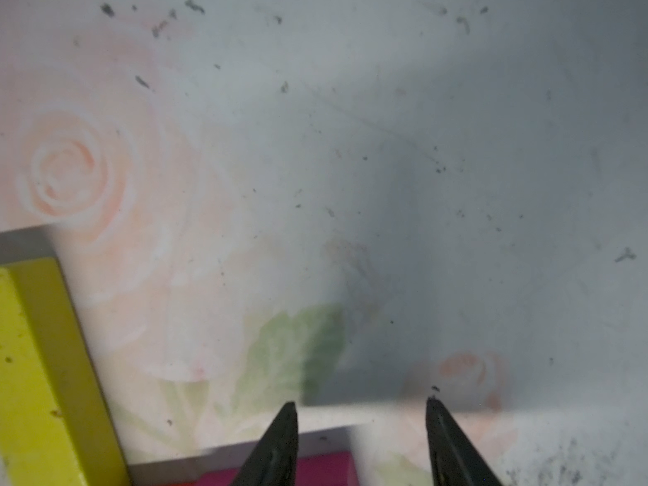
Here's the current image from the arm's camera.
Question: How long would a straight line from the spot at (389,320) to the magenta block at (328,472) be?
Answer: 55 mm

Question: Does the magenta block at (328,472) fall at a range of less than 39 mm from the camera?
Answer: Nope

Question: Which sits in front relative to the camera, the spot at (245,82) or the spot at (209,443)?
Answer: The spot at (245,82)

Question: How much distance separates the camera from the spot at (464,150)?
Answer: 82 mm

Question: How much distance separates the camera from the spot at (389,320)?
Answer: 93 mm

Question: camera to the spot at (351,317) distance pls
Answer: 95 mm

